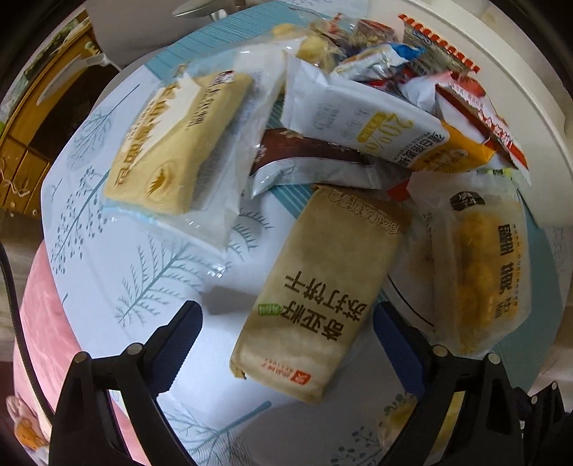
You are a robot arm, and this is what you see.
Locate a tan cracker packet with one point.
<315, 293>

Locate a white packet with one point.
<365, 122>

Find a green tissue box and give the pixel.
Green tissue box not found

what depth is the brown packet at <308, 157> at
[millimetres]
111

